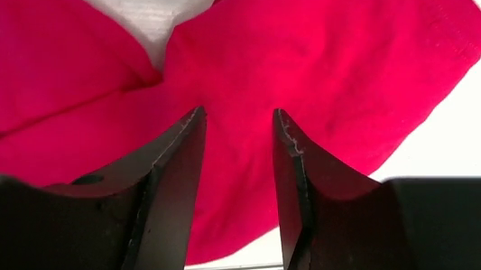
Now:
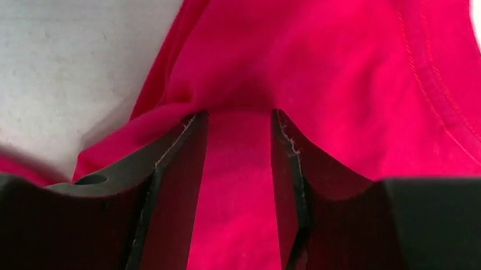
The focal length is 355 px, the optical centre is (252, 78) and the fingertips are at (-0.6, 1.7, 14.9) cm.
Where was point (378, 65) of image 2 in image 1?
out of view
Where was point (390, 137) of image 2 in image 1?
[395, 28]
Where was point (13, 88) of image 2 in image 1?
out of view
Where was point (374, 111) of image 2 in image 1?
[385, 6]
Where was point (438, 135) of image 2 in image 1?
[428, 29]
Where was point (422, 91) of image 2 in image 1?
out of view
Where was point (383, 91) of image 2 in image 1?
out of view
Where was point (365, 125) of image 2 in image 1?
[378, 16]
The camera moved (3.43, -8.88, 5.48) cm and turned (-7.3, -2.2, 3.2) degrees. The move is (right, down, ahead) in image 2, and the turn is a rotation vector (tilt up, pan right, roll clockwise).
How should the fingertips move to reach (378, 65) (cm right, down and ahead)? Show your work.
Match in image 1: out of view, so can't triangulate
Estimated depth ≈ 15.4 cm
Right of the camera = (x - centre x) * depth / focal length = (378 - 252) * 15.4 / 355 = 5.5 cm
Down from the camera = (y - centre y) * depth / focal length = (65 - 78) * 15.4 / 355 = -0.6 cm
Offset = (right, down, depth) - fingertips = (5.5, -0.6, 15.4) - (-0.6, 1.7, 14.9) = (6.1, -2.3, 0.5) cm
Between the fingers? no
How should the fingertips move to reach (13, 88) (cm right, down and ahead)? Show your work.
Match in image 1: out of view, so can't triangulate
Estimated depth ≈ 13.9 cm
Right of the camera = (x - centre x) * depth / focal length = (13 - 252) * 13.9 / 355 = -9.4 cm
Down from the camera = (y - centre y) * depth / focal length = (88 - 78) * 13.9 / 355 = 0.4 cm
Offset = (right, down, depth) - fingertips = (-9.4, 0.4, 13.9) - (-0.6, 1.7, 14.9) = (-8.8, -1.3, -1.0) cm
Between the fingers? no
